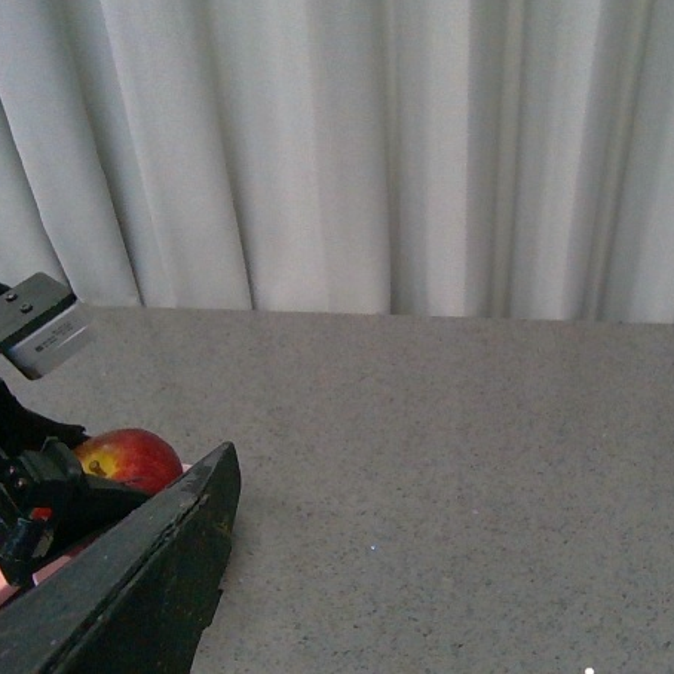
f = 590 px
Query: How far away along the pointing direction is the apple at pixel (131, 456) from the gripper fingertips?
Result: 19.2cm
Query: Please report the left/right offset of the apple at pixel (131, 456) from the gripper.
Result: left 18.4cm
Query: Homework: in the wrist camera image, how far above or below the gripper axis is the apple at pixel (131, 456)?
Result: down 17.8cm
